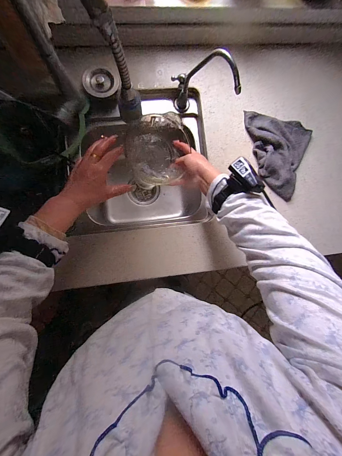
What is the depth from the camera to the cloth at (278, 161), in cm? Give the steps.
Edge pixels: (286, 121), (286, 202)
True size parallel to the image plane ≈ 20.6 cm
Apparent size = 202 − 121 = 81 px
Focal length ≈ 200 px
Depth = focal length × true size / apparent size = 200 × 20.6 / 81 = 50.9 cm
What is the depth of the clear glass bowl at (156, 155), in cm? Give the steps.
Edge pixels: (151, 113), (151, 188)
True size parallel to the image plane ≈ 17.8 cm
Apparent size = 188 − 113 = 75 px
Depth = focal length × true size / apparent size = 200 × 17.8 / 75 = 47.5 cm
